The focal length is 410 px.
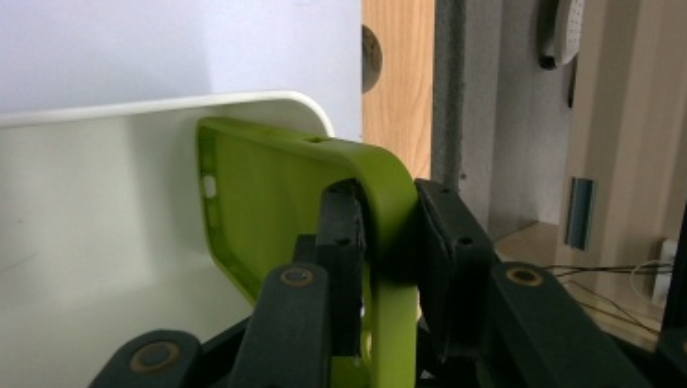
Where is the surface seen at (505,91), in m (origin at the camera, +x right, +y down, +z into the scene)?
(0.606, -0.381, 1.485)

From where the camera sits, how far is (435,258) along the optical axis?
0.265ft

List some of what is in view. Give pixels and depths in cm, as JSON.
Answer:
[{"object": "case", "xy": [273, 199], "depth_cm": 16.9}]

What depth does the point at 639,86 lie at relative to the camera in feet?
3.29

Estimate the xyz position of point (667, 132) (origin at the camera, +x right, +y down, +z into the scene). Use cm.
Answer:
(80.3, -15.2, 97.7)

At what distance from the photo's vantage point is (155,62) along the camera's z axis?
0.629 feet

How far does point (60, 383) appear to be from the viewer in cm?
18.2

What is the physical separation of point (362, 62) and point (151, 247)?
0.19m

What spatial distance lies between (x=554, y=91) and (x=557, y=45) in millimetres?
259

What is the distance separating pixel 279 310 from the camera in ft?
0.20

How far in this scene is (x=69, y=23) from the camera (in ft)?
0.55

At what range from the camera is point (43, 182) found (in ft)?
0.56

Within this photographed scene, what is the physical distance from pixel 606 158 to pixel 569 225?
0.23 metres

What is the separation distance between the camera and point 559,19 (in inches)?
58.23

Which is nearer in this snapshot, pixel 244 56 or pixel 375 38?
pixel 244 56

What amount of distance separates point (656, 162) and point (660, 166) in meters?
0.01
